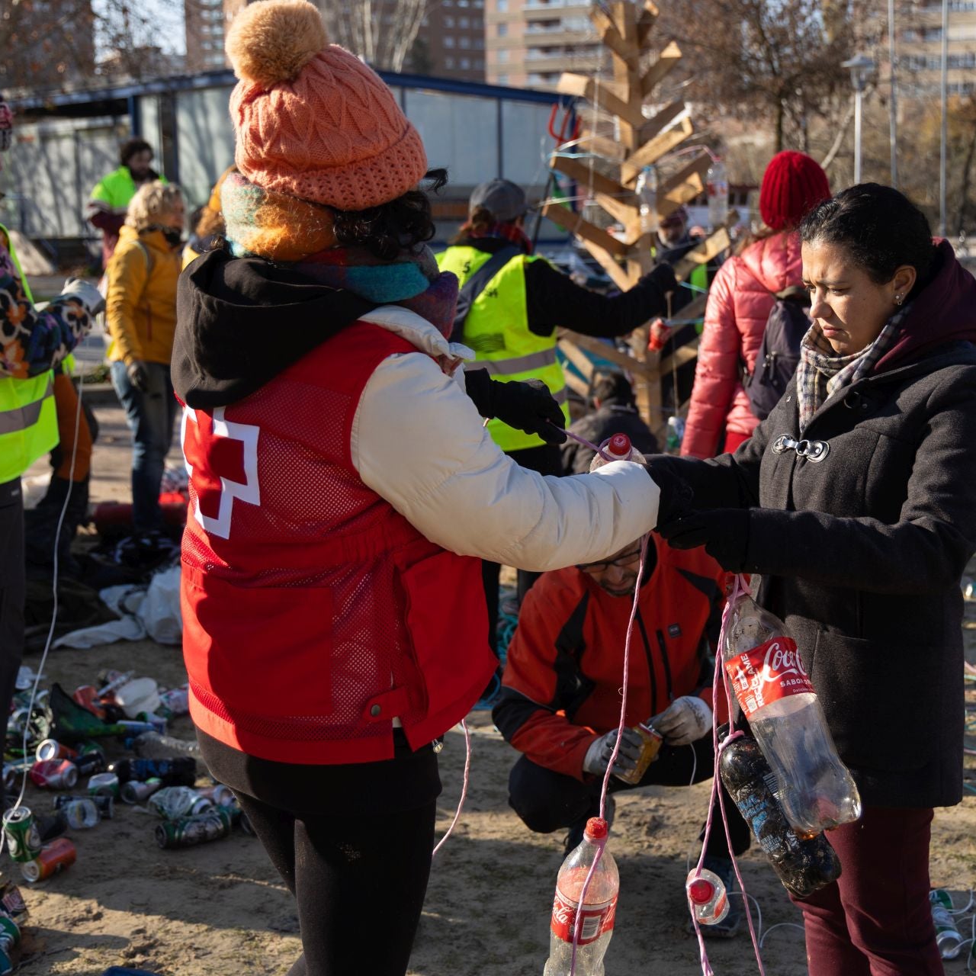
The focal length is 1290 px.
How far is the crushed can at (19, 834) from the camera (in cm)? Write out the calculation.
Endpoints: (13, 807), (29, 861)
Actual size ≈ 16.9 cm
Size in the image = √((29 − 13)² + (861 − 807)²) = 56 px
Depth = focal length × actual size ÷ size in the image = 1290 × 16.9 ÷ 56 = 389.3 cm
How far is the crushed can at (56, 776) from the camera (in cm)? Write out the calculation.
Endpoints: (27, 774), (78, 774)
Actual size ≈ 18.0 cm
Size in the image = 78 − 27 = 51 px
Depth = focal length × actual size ÷ size in the image = 1290 × 18.0 ÷ 51 = 455.3 cm
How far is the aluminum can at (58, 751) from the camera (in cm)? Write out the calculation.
Endpoints: (34, 754), (76, 752)
Actual size ≈ 15.2 cm
Size in the image = √((76 − 34)² + (754 − 752)²) = 42 px
Depth = focal length × actual size ÷ size in the image = 1290 × 15.2 ÷ 42 = 466.9 cm
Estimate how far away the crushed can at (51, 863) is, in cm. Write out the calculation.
Endpoints: (21, 875), (74, 845)
Actual size ≈ 18.5 cm
Size in the image = √((74 − 21)² + (875 − 845)²) = 61 px
Depth = focal length × actual size ÷ size in the image = 1290 × 18.5 ÷ 61 = 391.2 cm
